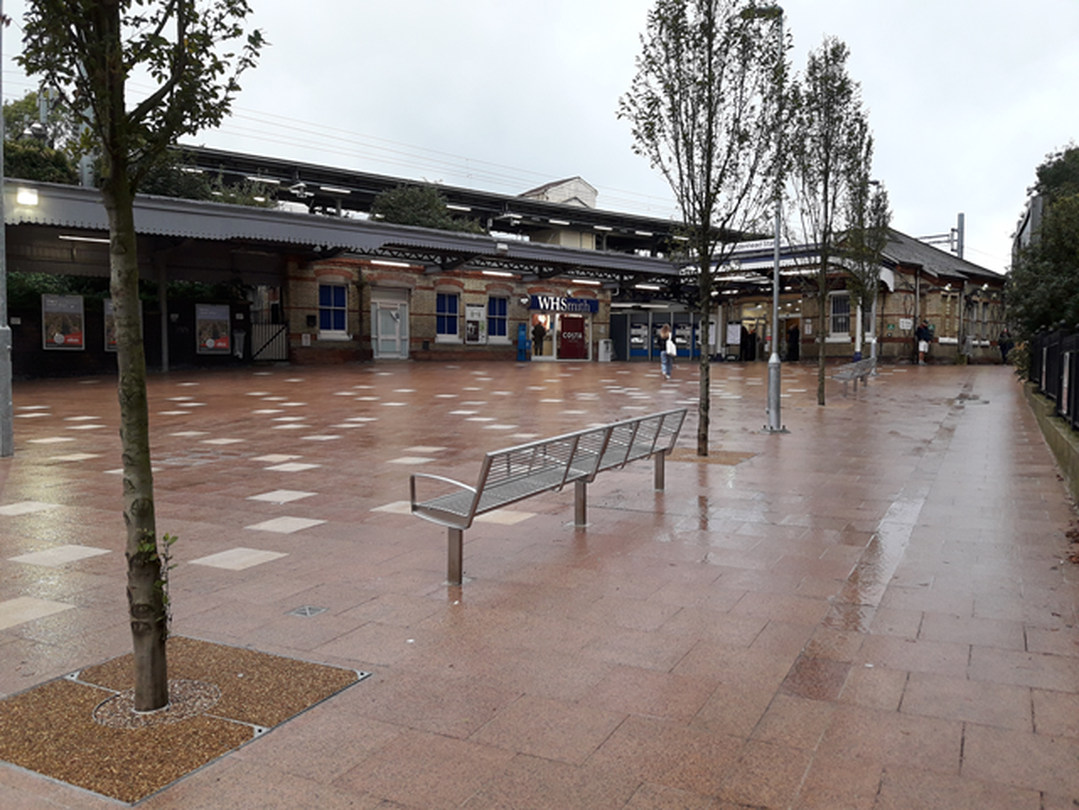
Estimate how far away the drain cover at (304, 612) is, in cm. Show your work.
Endpoints: (288, 612), (324, 611)
Actual size ≈ 20.4 cm
Size in the image = √((324 − 288)² + (612 − 611)²) = 36 px
Focal length ≈ 840 px
Distance from the camera = focal length × actual size ÷ size in the image = 840 × 20.4 ÷ 36 = 476.0 cm
